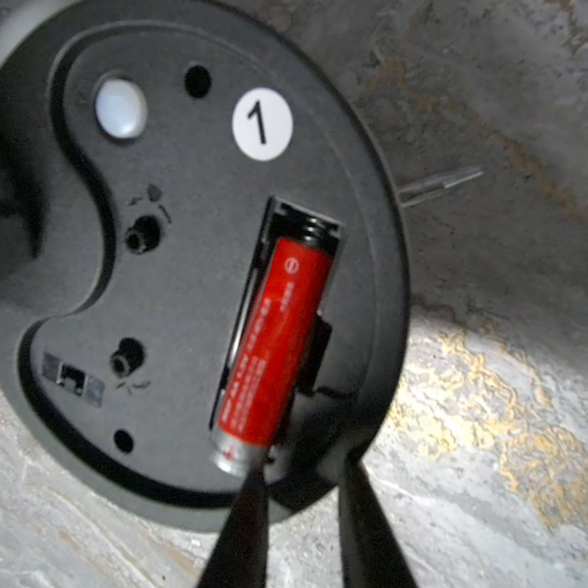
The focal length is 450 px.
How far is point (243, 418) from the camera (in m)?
0.097
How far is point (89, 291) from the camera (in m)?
0.110
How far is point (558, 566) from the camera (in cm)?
13.8
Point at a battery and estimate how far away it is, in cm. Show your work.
Location: (280, 317)
Edge pixels: (230, 473), (315, 219)
Apparent size = √((315 − 230)² + (473 − 219)²) = 268 px
True size ≈ 5.6 cm
Depth = focal length × true size ÷ apparent size = 450 × 5.6 ÷ 268 = 9.4 cm
